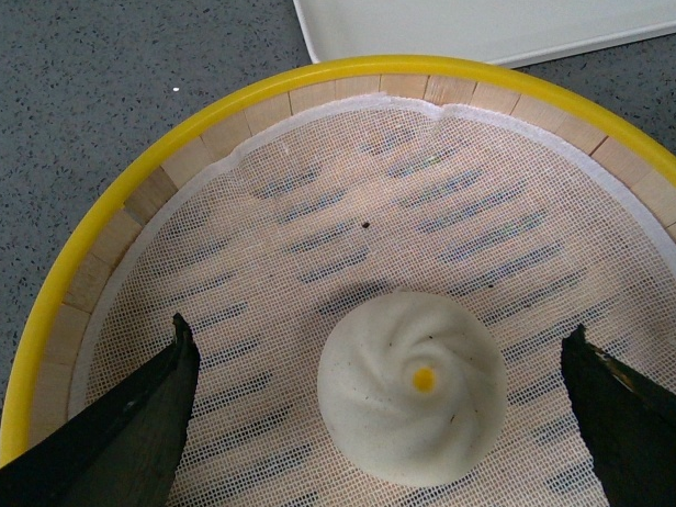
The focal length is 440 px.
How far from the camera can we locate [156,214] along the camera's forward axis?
0.154 metres

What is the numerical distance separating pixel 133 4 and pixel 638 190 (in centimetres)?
28.0

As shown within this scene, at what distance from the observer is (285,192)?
0.563 feet

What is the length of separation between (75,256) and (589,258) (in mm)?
175

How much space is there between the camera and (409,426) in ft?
0.369

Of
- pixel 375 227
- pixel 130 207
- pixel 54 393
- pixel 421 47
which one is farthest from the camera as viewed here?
pixel 421 47

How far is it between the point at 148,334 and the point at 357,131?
10.8cm

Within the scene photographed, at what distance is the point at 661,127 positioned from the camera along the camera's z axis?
0.218 meters

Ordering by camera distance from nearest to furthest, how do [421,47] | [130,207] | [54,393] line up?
[54,393] → [130,207] → [421,47]

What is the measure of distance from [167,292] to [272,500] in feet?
0.257

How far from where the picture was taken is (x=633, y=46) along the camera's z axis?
23.9 centimetres

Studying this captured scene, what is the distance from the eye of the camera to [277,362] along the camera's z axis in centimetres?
15.0

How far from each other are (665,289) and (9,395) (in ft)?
0.667

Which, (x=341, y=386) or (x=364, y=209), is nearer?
(x=341, y=386)

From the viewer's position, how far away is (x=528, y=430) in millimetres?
140

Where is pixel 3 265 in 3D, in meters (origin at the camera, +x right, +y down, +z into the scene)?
(-0.155, 0.005, 0.201)

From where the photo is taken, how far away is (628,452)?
3.10 inches

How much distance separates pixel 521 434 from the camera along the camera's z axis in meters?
0.140

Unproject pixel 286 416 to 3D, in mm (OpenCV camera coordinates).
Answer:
(-17, 54, 143)

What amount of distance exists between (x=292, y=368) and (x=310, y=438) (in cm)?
2.3

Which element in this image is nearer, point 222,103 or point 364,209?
point 222,103

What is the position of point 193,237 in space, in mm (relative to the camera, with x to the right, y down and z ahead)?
(-54, -6, 163)

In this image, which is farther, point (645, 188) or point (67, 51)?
point (67, 51)
